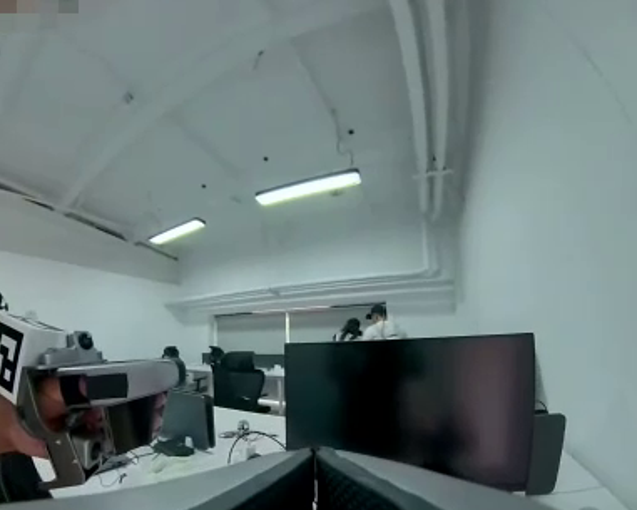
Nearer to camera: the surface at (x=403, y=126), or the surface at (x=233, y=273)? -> The surface at (x=403, y=126)
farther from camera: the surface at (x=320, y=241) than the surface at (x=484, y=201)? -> Yes
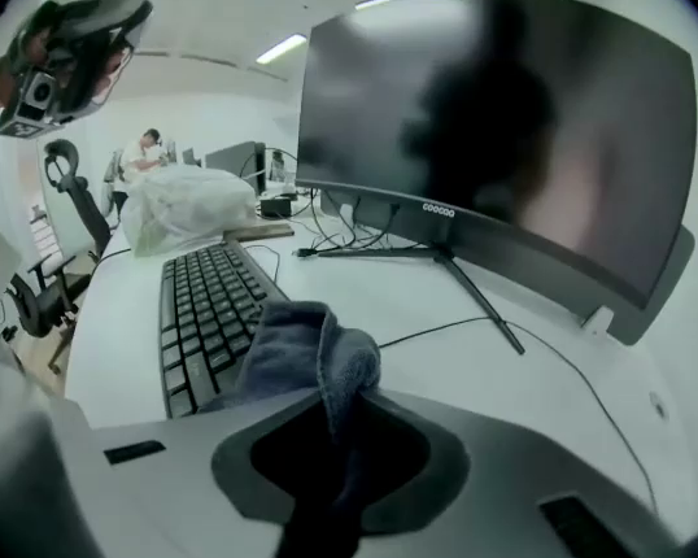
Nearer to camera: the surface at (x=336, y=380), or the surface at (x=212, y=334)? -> The surface at (x=336, y=380)
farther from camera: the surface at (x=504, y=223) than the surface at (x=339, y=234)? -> No
